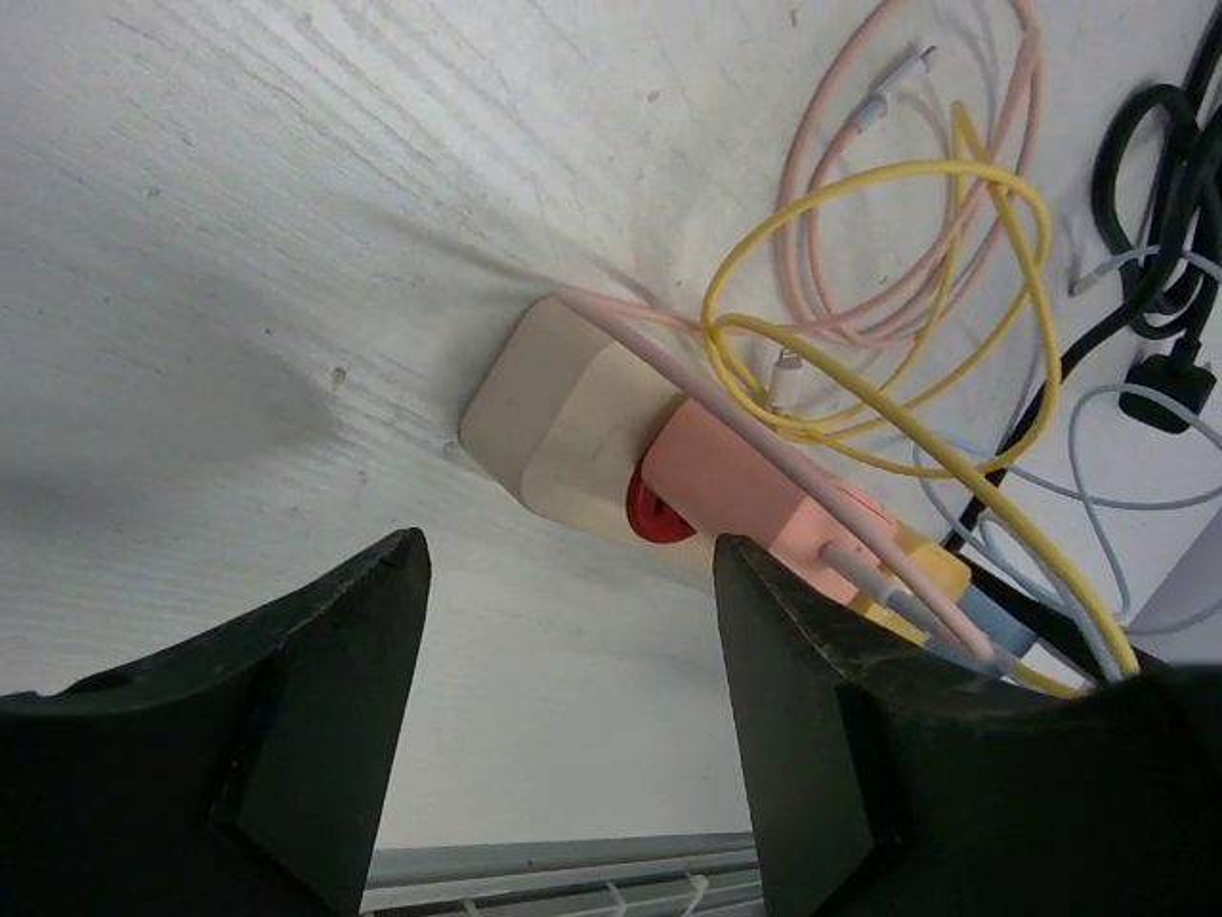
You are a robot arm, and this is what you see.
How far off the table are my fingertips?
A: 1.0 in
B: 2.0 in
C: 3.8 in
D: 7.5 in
B
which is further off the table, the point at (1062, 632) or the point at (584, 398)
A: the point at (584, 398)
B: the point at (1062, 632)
B
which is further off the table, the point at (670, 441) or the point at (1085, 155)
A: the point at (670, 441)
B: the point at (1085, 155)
A
